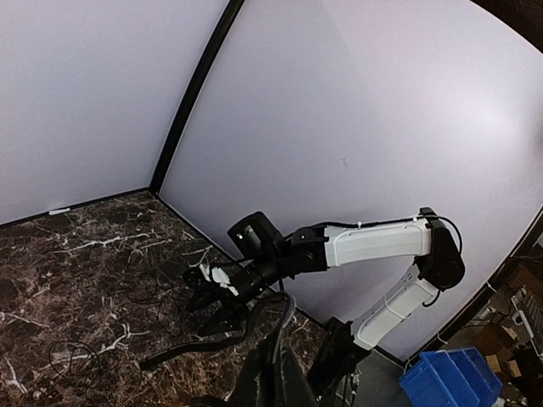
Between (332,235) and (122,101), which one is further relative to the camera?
(122,101)

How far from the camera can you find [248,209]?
0.856 meters

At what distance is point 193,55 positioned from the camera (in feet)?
2.500

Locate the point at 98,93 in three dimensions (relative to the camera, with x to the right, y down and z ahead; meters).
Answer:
(-0.386, -0.259, 0.571)

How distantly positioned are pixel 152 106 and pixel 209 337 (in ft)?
2.042

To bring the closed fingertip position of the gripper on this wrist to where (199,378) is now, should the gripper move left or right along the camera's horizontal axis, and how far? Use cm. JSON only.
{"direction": "left", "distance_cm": 12.2}

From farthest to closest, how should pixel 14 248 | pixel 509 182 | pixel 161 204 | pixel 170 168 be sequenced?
pixel 170 168, pixel 161 204, pixel 509 182, pixel 14 248

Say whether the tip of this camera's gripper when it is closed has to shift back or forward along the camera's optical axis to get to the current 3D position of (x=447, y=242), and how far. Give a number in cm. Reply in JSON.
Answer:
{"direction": "forward", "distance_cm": 30.2}

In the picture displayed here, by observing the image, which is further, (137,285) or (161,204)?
(161,204)

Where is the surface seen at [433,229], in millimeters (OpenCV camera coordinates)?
(265, 39, 402)

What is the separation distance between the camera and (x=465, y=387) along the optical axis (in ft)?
1.848

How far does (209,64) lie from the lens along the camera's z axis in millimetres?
798

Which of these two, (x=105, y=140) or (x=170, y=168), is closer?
(x=105, y=140)

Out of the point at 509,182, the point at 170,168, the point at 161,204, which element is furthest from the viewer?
the point at 170,168

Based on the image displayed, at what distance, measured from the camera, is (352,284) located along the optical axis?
76.3 centimetres

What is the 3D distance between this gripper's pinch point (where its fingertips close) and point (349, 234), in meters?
0.388

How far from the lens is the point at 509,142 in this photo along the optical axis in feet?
1.683

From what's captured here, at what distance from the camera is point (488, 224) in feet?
1.884

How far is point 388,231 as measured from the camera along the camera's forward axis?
434 millimetres

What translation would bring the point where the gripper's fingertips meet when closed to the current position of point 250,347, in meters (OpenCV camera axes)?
(-0.032, 0.256, 0.490)

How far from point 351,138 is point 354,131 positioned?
1.8 cm

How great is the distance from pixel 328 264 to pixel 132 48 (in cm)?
63.3

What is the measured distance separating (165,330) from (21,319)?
0.284 m

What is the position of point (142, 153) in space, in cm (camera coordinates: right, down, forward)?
(-37.5, -15.9, 83.8)

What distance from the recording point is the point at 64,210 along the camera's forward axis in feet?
2.121

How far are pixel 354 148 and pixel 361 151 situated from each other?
2.0 cm

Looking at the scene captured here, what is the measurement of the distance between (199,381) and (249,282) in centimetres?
21.4
